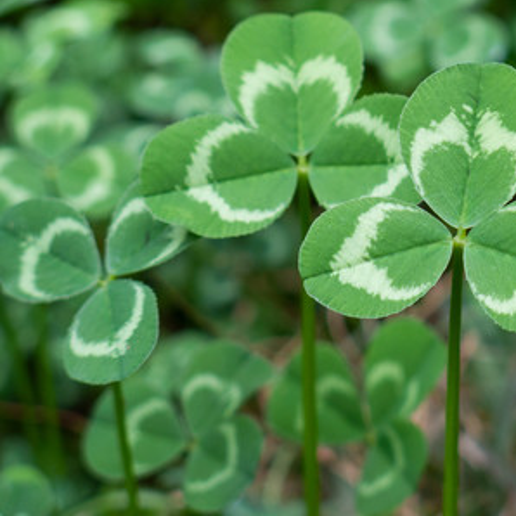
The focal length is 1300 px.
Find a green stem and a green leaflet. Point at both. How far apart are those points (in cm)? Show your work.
Green stem: at (49, 393), depth ~ 18.7 cm
Green leaflet: at (471, 139), depth ~ 15.0 cm
Gap in the image plane ~ 6.8 cm
Depth gap = 18.7 - 15.0 = 3.7 cm
Straight-line distance = sqrt(gap in the image plane**2 + depth gap**2) = sqrt(6.8**2 + 3.7**2) = 7.7 cm
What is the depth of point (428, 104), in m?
0.148
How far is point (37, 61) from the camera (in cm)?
21.7
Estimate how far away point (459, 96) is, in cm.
14.9
